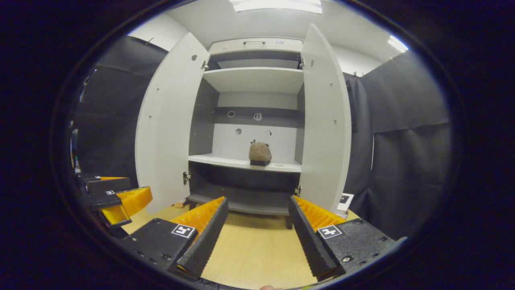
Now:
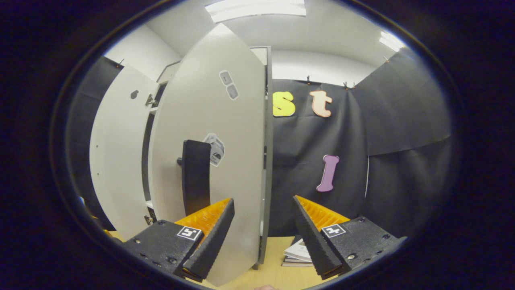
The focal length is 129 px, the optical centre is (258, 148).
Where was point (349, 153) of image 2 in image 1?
[357, 130]
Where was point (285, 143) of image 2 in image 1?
hidden
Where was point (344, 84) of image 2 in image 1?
[354, 73]
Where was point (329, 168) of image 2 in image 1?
hidden
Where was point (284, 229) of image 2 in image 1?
hidden
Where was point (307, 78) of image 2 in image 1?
hidden
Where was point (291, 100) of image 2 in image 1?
hidden
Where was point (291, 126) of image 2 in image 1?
hidden
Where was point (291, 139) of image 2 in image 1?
hidden
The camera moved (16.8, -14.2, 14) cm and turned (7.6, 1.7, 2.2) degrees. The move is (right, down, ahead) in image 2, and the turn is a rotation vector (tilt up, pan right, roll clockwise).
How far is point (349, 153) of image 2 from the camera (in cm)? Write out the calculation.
Match in image 1: (357, 130)
Lens distortion: too large to triangulate
Depth by eye ≈ 74.9 cm
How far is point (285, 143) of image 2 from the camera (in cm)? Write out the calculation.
Match in image 1: hidden, so can't triangulate
Depth by eye ≈ 81.8 cm
